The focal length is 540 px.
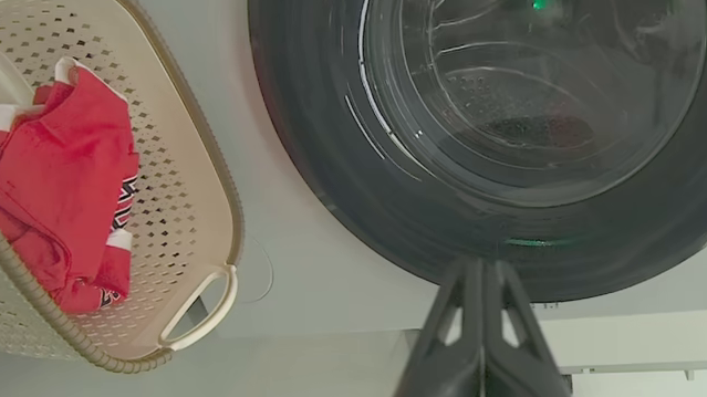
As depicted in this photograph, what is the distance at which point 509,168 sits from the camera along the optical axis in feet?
1.544

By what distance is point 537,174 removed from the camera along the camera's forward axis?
461 millimetres

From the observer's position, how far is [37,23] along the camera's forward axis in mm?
428

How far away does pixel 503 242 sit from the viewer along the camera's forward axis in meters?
0.467

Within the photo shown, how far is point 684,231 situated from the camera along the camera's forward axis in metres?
0.394

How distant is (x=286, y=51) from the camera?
0.438 meters
